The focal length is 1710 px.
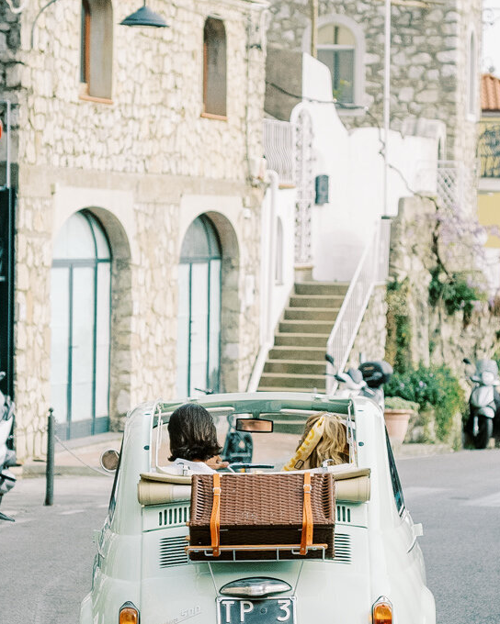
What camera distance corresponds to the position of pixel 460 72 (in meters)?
37.4

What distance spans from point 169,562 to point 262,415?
1478 mm

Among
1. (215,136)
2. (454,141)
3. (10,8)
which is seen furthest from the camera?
(454,141)

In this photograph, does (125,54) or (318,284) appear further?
(318,284)

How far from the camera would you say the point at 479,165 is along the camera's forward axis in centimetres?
4176

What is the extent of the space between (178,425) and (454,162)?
96.8 feet

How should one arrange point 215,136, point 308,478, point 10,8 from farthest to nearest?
point 215,136, point 10,8, point 308,478

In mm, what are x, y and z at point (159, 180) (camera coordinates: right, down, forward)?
(-1385, -2016, 26124)

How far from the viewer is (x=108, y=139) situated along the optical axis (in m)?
24.4

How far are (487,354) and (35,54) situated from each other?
1757cm

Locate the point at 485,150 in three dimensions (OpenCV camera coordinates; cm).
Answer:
(601, -413, 4349)

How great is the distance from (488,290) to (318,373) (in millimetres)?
7686

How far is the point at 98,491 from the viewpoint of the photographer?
64.4ft

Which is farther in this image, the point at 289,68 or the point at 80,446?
the point at 289,68

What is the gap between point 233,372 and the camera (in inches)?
1153

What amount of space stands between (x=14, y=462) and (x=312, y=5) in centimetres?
2012

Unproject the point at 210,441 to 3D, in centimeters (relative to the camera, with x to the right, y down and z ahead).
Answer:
(-19, 60, 797)

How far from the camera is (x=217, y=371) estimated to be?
96.1 ft

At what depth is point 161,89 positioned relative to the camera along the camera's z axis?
26102mm

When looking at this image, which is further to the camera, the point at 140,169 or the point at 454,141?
the point at 454,141

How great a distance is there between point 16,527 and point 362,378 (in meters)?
12.5

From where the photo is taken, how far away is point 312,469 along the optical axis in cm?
746

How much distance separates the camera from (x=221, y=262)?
29.4 m
